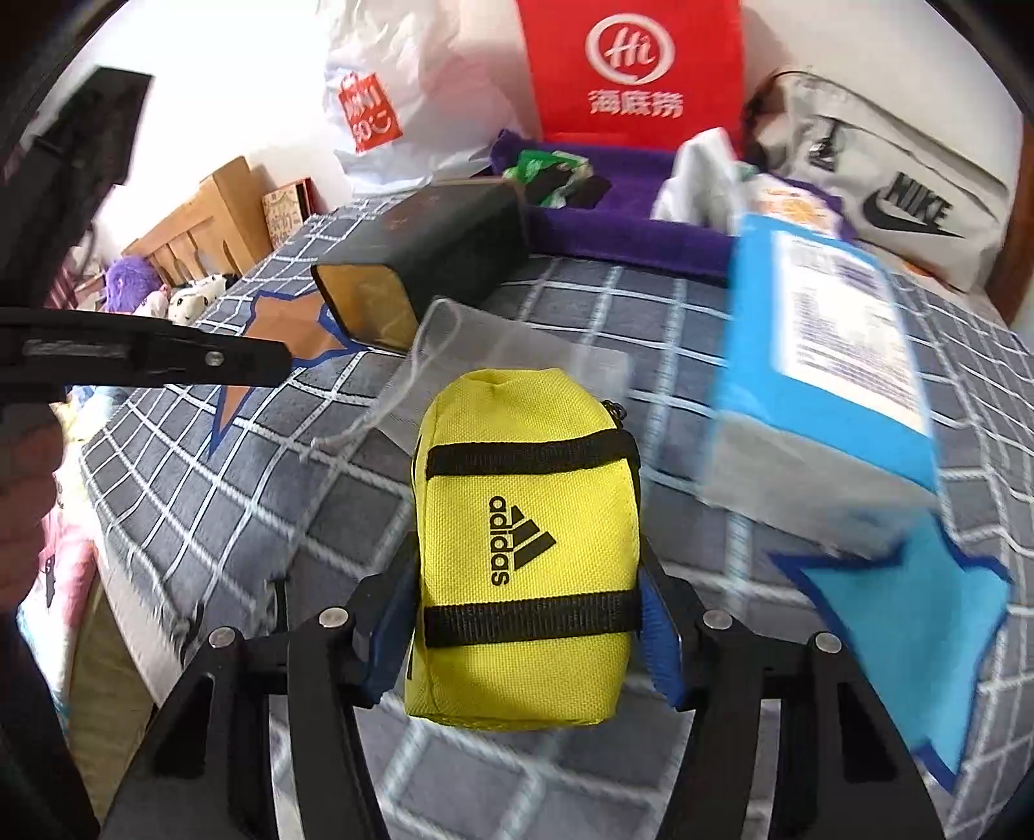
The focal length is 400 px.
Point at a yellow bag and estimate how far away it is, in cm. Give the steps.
Location: (525, 470)
Endpoints: (420, 545), (638, 553)
Span in the image = sqrt((638 - 420)^2 + (553 - 545)^2) = 218 px
True span ≈ 5.5 cm
Distance = focal length * true span / span in the image = 400 * 5.5 / 218 = 10.1 cm
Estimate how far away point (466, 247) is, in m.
0.198
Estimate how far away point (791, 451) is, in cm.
9.7
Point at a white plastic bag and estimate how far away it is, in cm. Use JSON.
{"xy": [411, 112], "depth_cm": 29.7}
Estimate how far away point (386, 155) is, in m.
0.351
